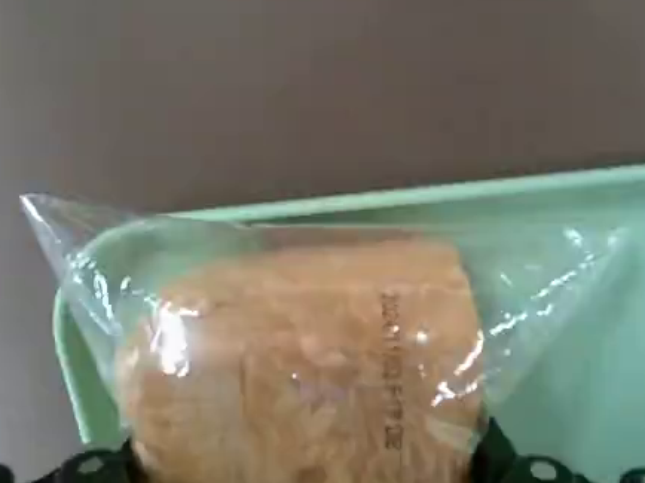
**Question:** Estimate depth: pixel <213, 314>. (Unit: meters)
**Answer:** 0.119 meters

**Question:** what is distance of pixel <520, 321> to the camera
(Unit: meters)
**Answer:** 0.155 meters

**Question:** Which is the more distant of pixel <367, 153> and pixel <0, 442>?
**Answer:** pixel <0, 442>

